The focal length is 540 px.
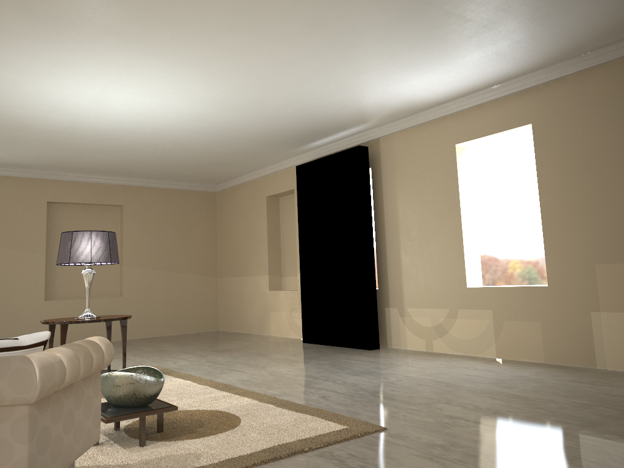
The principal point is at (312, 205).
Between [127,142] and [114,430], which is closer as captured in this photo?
[114,430]

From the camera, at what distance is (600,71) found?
4.06 meters

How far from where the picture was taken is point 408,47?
3887 mm

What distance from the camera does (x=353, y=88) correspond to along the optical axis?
469 centimetres

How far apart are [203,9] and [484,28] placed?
6.09 ft

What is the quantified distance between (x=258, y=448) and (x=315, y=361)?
2576 millimetres

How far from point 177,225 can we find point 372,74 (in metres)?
5.01

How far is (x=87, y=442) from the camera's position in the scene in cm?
192

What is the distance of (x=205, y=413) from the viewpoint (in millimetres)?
3051

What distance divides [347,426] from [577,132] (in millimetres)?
2932

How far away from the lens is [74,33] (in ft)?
11.4

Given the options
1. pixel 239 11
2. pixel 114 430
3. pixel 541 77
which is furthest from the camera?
pixel 541 77

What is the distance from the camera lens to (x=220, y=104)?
4963 mm

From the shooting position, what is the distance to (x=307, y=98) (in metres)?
4.89

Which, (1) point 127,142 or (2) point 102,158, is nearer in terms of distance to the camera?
(1) point 127,142

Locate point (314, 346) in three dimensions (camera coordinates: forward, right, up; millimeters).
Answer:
(6020, 31, -1577)

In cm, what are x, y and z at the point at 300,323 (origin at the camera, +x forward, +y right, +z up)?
(690, -14, -152)

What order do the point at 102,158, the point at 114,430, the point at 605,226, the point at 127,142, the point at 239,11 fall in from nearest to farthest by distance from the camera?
the point at 114,430, the point at 239,11, the point at 605,226, the point at 127,142, the point at 102,158

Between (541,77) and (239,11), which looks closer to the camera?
(239,11)

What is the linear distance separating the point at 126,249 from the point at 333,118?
407 centimetres

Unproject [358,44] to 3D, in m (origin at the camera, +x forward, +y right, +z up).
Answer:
(3.80, 0.33, 1.13)

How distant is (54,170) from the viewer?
292 inches

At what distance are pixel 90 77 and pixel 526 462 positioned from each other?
387 centimetres
